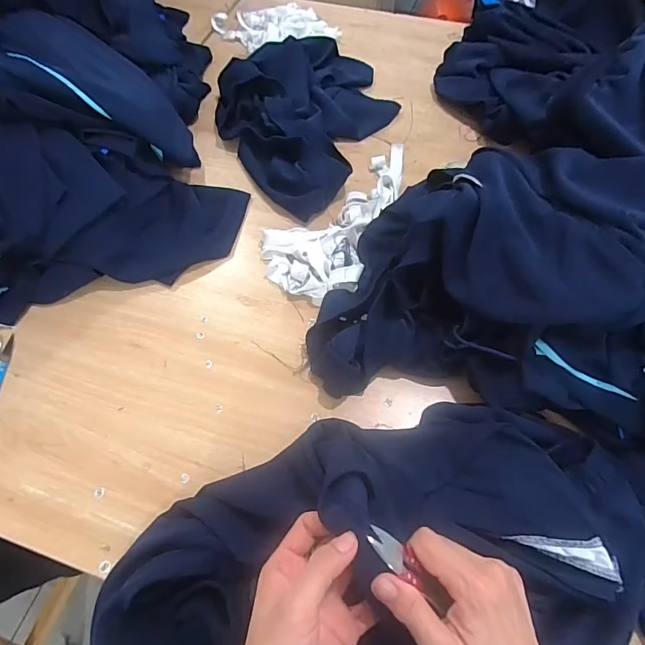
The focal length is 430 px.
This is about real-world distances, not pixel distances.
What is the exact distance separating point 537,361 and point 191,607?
1.360 ft

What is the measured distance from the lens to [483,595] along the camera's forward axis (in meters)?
0.260

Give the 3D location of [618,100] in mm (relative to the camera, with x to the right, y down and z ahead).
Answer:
(357, -268, 516)

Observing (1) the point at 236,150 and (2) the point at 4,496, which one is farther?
(1) the point at 236,150

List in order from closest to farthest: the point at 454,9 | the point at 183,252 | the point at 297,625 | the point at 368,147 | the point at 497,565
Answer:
the point at 297,625, the point at 497,565, the point at 183,252, the point at 368,147, the point at 454,9

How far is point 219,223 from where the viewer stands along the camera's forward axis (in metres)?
0.654

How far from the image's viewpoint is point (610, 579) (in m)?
0.373

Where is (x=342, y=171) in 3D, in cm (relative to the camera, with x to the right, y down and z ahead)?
(3.1, -22.9, 64.7)

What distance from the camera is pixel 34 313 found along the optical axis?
58.6cm

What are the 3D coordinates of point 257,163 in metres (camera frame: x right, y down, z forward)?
(-0.107, -0.261, 0.704)

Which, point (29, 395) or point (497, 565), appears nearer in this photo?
point (497, 565)

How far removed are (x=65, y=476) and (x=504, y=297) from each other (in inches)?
20.63

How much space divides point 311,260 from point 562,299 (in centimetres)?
30.9

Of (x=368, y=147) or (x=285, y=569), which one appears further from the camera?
(x=368, y=147)

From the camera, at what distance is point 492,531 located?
38.9 centimetres

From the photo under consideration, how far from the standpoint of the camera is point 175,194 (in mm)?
672

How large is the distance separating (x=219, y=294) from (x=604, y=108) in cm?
53.5

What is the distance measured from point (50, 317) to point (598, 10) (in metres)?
1.029

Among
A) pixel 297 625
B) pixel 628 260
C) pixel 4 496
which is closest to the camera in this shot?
pixel 297 625

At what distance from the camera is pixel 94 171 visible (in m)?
0.577

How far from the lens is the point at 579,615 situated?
38.1cm

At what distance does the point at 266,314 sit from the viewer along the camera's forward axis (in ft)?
1.927

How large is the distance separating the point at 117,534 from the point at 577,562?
17.65 inches
